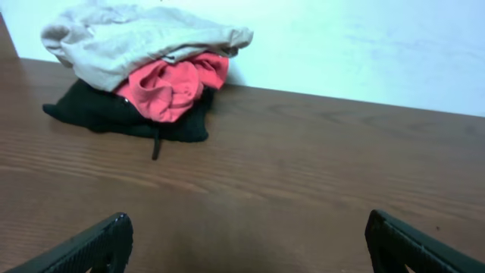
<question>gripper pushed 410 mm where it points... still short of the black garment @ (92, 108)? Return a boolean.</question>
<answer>False</answer>
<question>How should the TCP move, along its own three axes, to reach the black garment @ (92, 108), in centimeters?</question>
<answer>21.8 cm to the left; 4.5 cm down; 26.0 cm forward.</answer>
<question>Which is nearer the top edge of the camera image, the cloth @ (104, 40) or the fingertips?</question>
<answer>The cloth @ (104, 40).</answer>
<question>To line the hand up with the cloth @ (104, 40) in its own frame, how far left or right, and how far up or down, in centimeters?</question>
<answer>17.7 cm to the left; 4.6 cm up.</answer>
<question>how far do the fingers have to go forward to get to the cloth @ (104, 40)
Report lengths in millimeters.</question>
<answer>260 mm.</answer>
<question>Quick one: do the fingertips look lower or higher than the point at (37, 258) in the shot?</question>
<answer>Higher.</answer>
